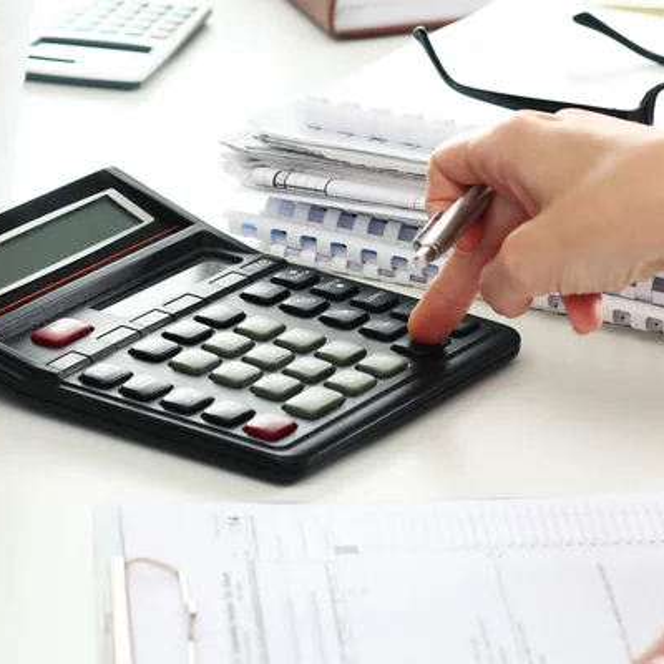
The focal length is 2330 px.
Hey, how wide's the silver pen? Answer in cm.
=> 1.1 cm.
